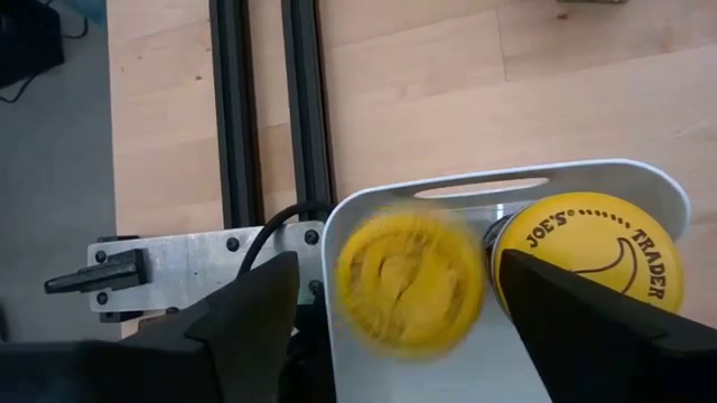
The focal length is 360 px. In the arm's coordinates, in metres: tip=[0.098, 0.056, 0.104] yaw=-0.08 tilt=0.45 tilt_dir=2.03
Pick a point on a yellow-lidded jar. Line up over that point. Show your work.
Yellow-lidded jar: at (411, 259)
Spot straight below the gripper: (399, 264)
Gap right in the picture ≈ 0.004 m
Gap up in the picture ≈ 0.001 m
Picture right, in the arm's axes = (cos(yaw), sin(yaw)) = (cos(-0.08), sin(-0.08)) = (0.997, -0.080)
Picture up, in the arm's axes = (-sin(yaw), cos(yaw)) = (0.080, 0.997)
Move = gap right * picture right + gap up * picture up = 0.004 * (0.997, -0.080) + 0.001 * (0.080, 0.997) = (0.004, 0.001) m
Goal = tip + move = (0.098, 0.056) + (0.004, 0.001) = (0.102, 0.057) m
Length of the move = sqrt(0.004^2 + 0.001^2) = 0.004 m
Lined up already (within 0.02 m)? 0.004 < 0.02, so yes
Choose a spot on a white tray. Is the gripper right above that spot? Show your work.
White tray: at (486, 373)
Spot straight below the gripper: (399, 264)
Gap right in the picture ≈ 0.035 m
Gap up in the picture ≈ -0.075 m
Picture right, in the arm's axes = (cos(yaw), sin(yaw)) = (cos(-0.08), sin(-0.08)) = (0.997, -0.080)
Picture up, in the arm's axes = (-sin(yaw), cos(yaw)) = (0.080, 0.997)
Move = gap right * picture right + gap up * picture up = 0.035 * (0.997, -0.080) + (-0.075) * (0.080, 0.997) = (0.029, -0.078) m
Goal = tip + move = (0.098, 0.056) + (0.029, -0.078) = (0.127, -0.022) m
Length of the move = sqrt(0.029^2 + (-0.078)^2) = 0.083 m
Lined up (within 0.02 m)? 0.083 >= 0.02, so no
